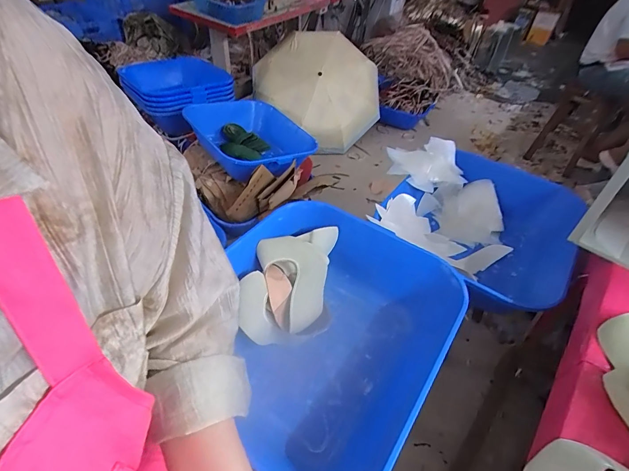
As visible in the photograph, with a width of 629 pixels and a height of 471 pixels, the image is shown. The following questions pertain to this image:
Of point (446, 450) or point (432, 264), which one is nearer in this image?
point (432, 264)

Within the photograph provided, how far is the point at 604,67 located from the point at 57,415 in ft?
8.61

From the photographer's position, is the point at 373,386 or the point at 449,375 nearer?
the point at 373,386

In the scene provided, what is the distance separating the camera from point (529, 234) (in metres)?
1.17

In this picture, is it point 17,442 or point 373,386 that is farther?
point 373,386

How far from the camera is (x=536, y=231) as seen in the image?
1.17 m

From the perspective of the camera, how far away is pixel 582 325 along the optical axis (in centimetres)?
67.1

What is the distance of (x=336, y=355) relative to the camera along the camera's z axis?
0.84 metres

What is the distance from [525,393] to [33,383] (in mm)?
1604

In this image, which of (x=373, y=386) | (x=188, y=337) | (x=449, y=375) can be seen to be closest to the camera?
(x=188, y=337)

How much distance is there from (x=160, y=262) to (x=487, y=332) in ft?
5.12

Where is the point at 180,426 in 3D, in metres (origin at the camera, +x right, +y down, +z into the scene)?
(-0.102, 0.146, 0.272)

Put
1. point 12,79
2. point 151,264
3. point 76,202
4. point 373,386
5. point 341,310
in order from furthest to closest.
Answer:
point 341,310 → point 373,386 → point 151,264 → point 76,202 → point 12,79

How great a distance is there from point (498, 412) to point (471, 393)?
0.330 ft

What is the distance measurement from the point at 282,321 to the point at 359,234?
30.6cm

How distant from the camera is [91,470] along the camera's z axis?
0.21m

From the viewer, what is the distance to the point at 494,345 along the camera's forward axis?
147.7 centimetres

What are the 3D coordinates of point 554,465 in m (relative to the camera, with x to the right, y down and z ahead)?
(0.323, 0.309, 0.479)

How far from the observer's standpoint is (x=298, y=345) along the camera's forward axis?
2.751 ft

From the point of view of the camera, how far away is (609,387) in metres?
0.55

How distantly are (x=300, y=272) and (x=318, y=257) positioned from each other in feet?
0.20

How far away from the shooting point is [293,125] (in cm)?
210.7

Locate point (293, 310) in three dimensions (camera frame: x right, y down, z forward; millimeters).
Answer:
(-50, 182, 867)
